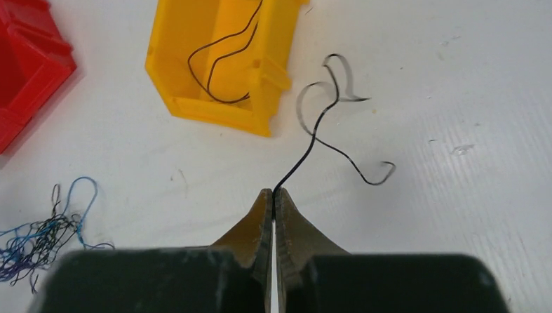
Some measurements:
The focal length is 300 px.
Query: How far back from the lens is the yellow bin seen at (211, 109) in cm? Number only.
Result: 30.0
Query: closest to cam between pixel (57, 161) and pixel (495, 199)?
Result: pixel (495, 199)
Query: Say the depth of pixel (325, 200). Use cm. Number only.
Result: 30.1
